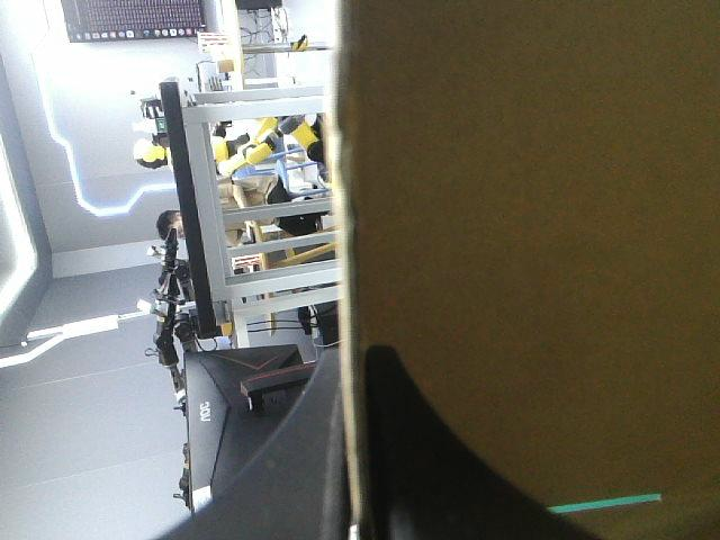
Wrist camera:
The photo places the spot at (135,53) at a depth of 4.54 m.
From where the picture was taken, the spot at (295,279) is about 1.82 m away.
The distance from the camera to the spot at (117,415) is 3.21 m.
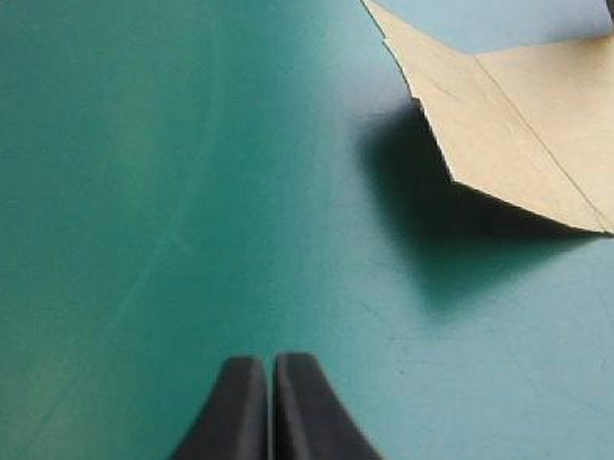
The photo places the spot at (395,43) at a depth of 0.41 m.
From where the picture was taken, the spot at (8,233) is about 0.38 m away.
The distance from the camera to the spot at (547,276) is 0.36 m.
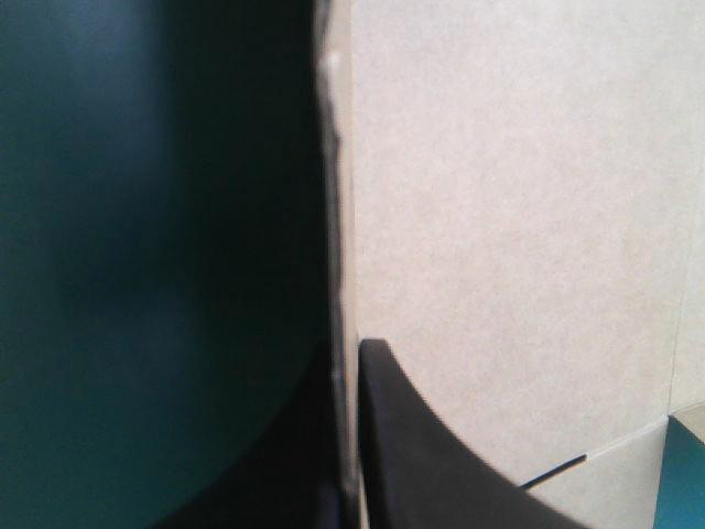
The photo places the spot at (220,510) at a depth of 0.06 m.
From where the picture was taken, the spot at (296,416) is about 0.09 m away.
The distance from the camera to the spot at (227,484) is 0.07 m.
